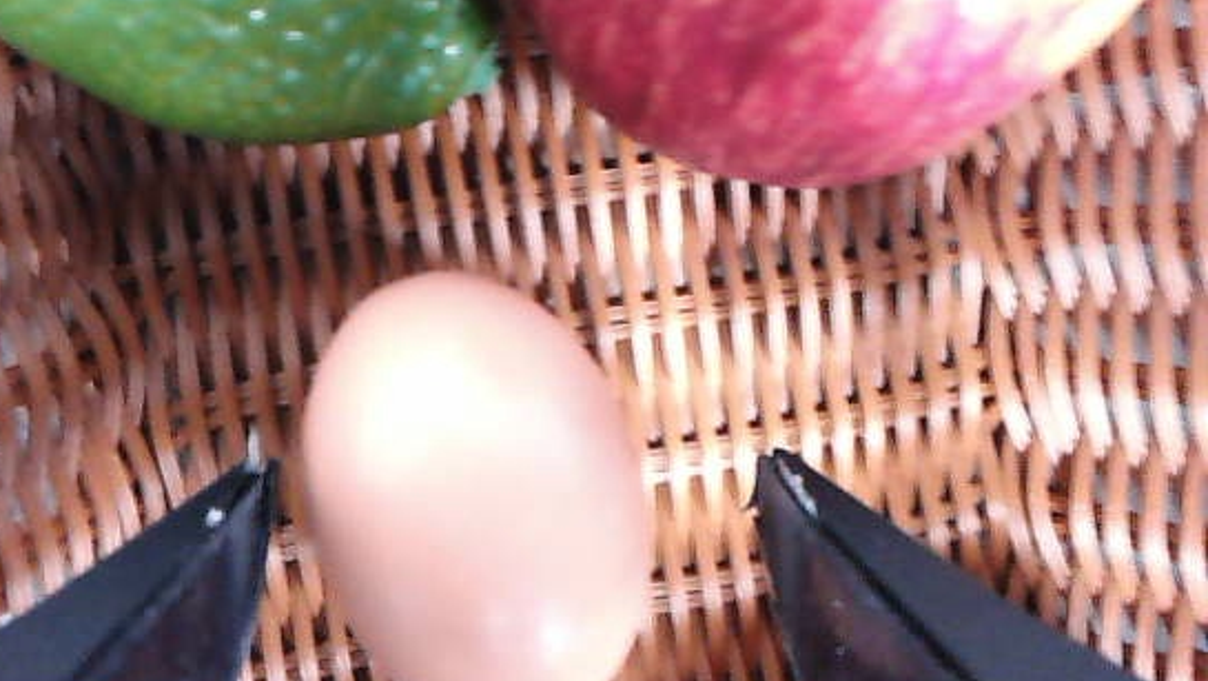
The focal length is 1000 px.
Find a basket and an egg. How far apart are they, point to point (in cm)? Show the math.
Basket: pixel (67, 305), depth ≈ 14.3 cm
Egg: pixel (477, 497), depth ≈ 11.7 cm
Gap across the image ≈ 6.3 cm
Depth gap = 14.3 - 11.7 = 2.6 cm
Distance = √(gap across the image² + depth gap²) = √(6.3² + 2.6²) = 6.8 cm
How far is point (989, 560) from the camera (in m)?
0.160
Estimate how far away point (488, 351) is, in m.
0.120
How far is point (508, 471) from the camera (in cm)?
11.7
